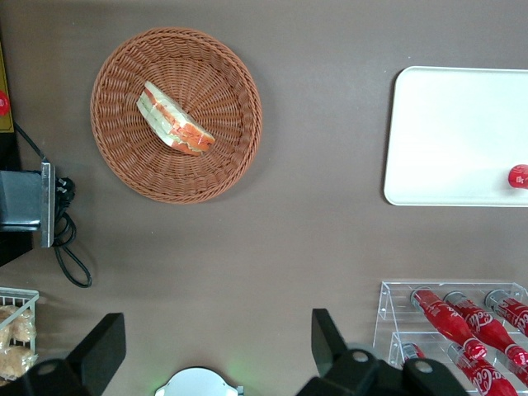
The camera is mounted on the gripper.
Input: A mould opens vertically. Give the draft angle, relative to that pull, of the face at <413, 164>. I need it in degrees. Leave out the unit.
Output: 90
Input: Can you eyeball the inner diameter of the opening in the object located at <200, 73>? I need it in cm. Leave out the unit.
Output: 27.8
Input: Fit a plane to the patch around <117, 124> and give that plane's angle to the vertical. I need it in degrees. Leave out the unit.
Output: 45
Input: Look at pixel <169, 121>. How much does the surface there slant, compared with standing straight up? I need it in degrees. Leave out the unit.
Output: 67
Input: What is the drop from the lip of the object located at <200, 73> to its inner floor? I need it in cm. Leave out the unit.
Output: 4.3
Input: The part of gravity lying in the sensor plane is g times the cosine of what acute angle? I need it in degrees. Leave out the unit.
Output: 78
